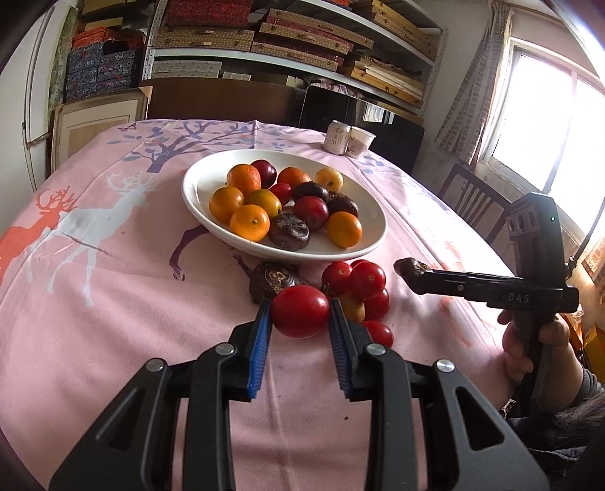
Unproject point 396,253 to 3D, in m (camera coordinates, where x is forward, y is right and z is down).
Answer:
(0.289, 0.129, 0.007)

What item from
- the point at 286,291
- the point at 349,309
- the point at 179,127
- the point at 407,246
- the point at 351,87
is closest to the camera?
the point at 286,291

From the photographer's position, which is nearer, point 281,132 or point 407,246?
point 407,246

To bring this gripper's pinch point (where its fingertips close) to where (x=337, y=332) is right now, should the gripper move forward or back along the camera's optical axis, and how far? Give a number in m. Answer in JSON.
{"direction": "back", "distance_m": 0.037}

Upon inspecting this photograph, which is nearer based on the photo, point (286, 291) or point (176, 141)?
point (286, 291)

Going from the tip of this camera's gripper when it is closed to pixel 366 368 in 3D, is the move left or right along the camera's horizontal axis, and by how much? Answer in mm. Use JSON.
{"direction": "right", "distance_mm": 24}

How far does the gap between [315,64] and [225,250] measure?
1381 millimetres

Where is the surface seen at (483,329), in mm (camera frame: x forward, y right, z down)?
(202, 222, 98)

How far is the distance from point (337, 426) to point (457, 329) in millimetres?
172

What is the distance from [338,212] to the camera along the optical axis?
0.248 m

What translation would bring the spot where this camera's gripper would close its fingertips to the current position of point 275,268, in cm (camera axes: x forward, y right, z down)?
(5.4, -1.9, -1.9)

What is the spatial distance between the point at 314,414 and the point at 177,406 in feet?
0.293

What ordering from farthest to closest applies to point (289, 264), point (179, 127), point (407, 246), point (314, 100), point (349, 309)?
point (314, 100)
point (179, 127)
point (407, 246)
point (289, 264)
point (349, 309)

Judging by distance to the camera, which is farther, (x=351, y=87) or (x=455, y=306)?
(x=351, y=87)

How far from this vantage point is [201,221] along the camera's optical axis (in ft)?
0.618

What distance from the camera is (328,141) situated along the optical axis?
1.957 ft

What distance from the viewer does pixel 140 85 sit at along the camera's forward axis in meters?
0.793

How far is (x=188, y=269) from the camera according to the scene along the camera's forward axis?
0.611ft

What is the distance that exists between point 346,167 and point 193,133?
395 millimetres

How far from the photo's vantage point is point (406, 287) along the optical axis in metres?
0.238

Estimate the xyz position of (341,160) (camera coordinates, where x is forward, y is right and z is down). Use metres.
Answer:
(0.568, 0.110, -0.230)

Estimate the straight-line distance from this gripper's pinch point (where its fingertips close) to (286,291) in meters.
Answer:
0.021

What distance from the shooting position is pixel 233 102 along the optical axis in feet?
3.458

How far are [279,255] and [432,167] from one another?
1.734 metres

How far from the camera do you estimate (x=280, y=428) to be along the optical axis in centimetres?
10.4

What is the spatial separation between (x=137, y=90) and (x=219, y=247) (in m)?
1.244

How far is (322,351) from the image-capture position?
157 millimetres
